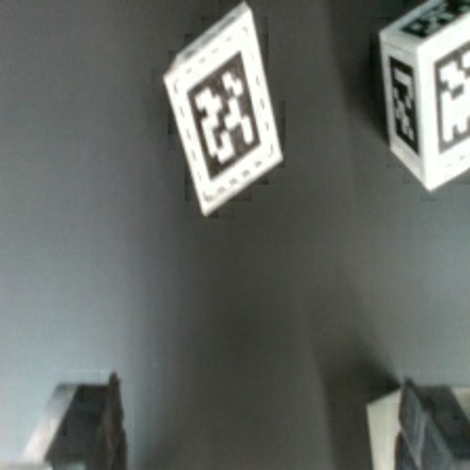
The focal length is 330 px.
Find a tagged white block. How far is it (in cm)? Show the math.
Location: (217, 89)
Opposite edges: (177, 121), (269, 98)
Size in pixels = sqrt((269 - 177)^2 + (121 - 98)^2) = 95 px
Actual size: about 3.1 cm
Distance = focal length * actual size / size in pixels = 330 * 3.1 / 95 = 10.8 cm
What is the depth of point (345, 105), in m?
0.144
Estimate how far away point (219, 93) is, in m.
0.111
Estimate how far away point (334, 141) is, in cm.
14.7
